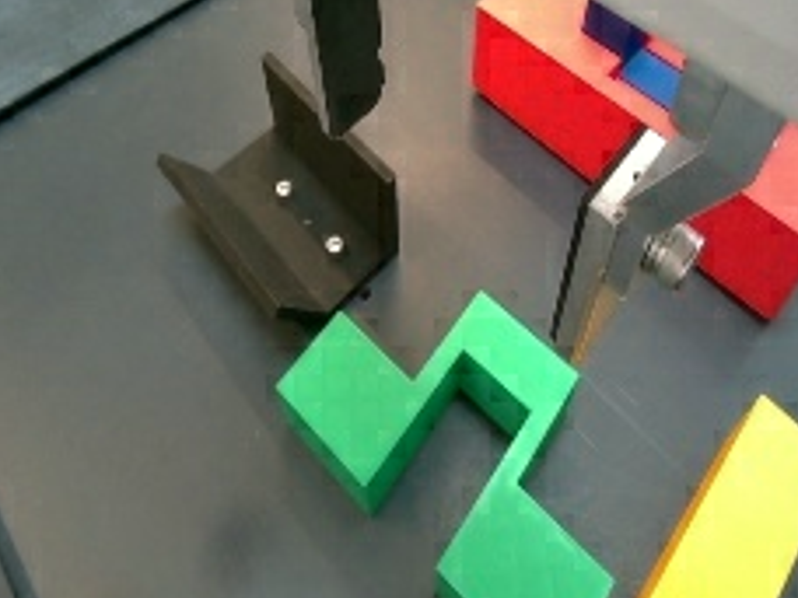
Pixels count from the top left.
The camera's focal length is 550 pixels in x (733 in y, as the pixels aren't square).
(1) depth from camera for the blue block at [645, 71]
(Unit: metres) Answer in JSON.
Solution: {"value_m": 0.347}
